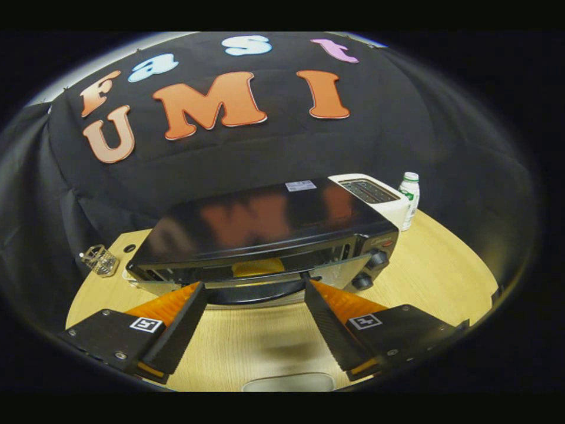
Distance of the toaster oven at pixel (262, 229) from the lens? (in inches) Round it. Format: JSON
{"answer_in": 7}
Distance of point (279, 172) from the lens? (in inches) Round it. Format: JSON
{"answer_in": 24}
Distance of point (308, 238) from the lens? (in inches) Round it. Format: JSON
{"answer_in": 6}
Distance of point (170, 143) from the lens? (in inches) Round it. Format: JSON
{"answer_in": 19}
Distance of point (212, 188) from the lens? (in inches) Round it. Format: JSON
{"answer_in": 23}
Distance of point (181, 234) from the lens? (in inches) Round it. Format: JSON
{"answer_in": 7}
